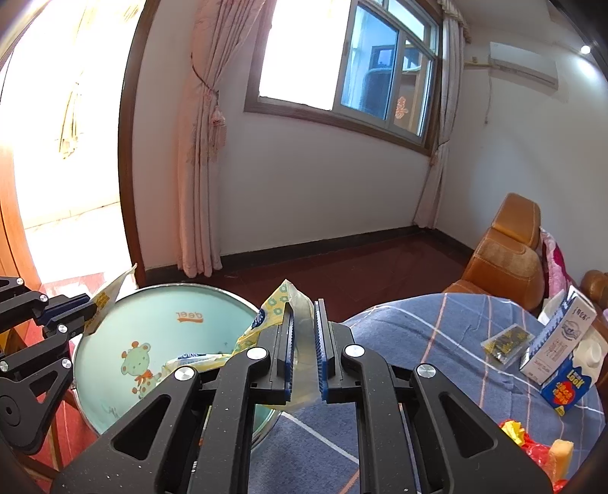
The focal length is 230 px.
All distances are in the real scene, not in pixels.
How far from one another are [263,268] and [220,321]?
1144 mm

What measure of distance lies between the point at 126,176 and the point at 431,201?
2.48m

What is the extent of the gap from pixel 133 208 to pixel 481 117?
9.669 feet

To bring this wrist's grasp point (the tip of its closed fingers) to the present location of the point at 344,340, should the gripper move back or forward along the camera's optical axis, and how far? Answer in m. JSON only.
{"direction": "back", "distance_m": 0.046}

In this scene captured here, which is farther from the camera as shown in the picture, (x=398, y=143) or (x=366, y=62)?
(x=398, y=143)

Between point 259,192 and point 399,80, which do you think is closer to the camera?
point 259,192

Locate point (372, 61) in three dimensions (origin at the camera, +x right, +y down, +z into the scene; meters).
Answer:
(0.517, -1.343, 1.225)

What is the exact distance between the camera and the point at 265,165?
3.715ft

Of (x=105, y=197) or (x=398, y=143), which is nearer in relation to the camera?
(x=398, y=143)

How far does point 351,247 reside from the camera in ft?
6.05

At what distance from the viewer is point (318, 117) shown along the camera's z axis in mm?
1156

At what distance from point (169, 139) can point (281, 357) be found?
1.00 m

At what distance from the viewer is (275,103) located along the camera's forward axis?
0.99 metres

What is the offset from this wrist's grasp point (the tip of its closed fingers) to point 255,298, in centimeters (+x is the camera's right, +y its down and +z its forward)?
(-23.4, 21.5, 104.7)

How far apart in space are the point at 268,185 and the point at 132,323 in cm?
106.0

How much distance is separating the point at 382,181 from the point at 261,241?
1.06m

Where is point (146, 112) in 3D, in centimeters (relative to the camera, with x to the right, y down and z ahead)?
(-62.3, -55.0, 67.2)

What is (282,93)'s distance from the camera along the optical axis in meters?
1.03

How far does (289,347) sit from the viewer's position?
80 mm

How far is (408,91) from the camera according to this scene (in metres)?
1.55

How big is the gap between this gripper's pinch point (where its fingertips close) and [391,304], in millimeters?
196

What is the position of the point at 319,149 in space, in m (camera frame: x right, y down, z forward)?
(0.107, -0.576, 1.266)

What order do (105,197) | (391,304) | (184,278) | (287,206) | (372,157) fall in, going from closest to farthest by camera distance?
(391,304), (184,278), (287,206), (372,157), (105,197)

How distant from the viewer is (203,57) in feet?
2.04

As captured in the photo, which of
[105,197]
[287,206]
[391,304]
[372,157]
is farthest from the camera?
[105,197]

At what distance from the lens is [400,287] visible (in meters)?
1.48

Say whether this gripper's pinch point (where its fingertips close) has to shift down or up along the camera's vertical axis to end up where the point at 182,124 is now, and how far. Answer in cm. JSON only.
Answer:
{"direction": "up", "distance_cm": 52.5}
